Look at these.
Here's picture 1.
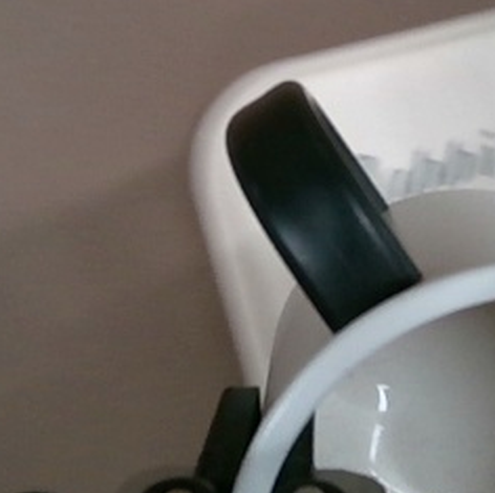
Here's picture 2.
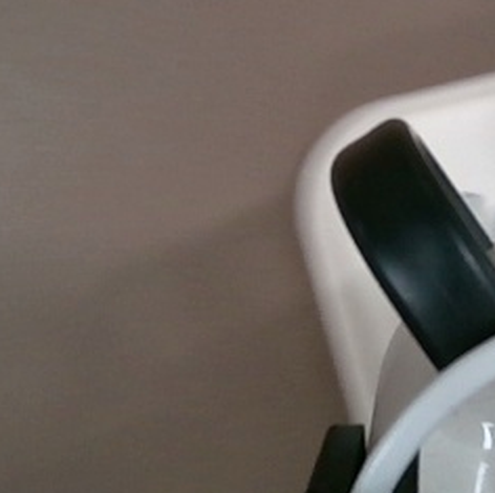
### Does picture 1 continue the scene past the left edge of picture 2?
No

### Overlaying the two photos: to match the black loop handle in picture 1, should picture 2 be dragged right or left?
Left

